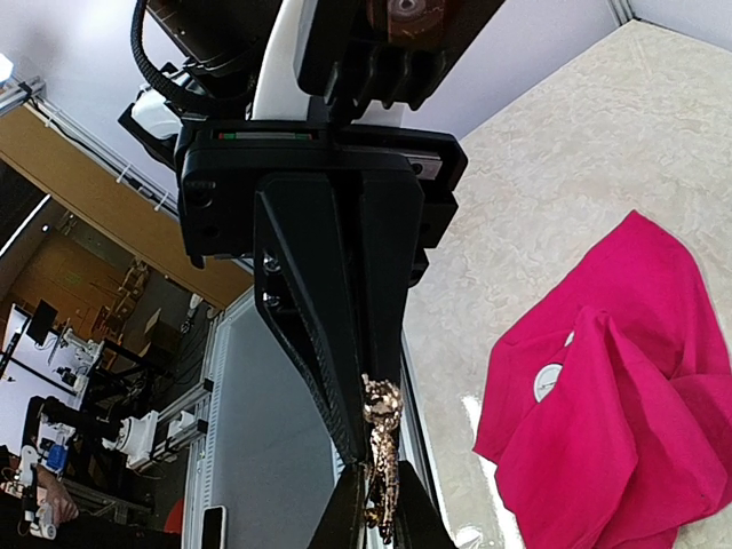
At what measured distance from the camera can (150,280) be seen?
5215 mm

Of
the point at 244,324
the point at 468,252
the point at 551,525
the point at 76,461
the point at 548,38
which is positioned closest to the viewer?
the point at 551,525

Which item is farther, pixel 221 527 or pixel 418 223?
pixel 221 527

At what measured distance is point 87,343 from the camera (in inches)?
100.62

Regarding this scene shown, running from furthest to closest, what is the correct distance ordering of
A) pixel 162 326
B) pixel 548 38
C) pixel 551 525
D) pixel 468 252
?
pixel 162 326 → pixel 548 38 → pixel 468 252 → pixel 551 525

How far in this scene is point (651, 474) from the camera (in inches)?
7.89

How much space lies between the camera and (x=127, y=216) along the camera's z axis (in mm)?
1461

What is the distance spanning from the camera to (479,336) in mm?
455

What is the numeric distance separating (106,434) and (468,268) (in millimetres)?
990

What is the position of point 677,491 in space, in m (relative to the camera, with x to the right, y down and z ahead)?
(0.216, 0.151, 0.183)

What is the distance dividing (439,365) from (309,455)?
23.8 cm

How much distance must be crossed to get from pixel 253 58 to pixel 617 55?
27.89 inches

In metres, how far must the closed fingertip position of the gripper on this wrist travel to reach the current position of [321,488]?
0.455

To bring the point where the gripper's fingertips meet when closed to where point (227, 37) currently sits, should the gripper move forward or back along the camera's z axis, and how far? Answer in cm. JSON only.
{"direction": "forward", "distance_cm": 4.2}

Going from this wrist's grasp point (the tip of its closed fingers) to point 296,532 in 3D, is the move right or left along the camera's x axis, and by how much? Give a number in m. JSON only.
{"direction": "left", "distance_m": 0.101}

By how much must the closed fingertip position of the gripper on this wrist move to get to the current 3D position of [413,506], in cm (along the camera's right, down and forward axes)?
(0.8, -0.6, -2.4)

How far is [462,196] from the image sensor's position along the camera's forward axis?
62.4 centimetres

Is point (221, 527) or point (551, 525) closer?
point (551, 525)

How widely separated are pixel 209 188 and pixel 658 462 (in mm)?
312

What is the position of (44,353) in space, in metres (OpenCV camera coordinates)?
(-2.784, 0.675, 2.489)

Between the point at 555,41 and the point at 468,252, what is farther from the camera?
the point at 555,41

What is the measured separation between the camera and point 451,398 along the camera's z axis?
0.433 meters

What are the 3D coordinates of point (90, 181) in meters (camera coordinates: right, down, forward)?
(-1.182, -0.400, 1.336)

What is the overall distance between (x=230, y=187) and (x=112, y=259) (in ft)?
19.151

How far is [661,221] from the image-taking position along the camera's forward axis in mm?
355

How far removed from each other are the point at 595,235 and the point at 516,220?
0.124 metres

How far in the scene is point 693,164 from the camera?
0.349 metres
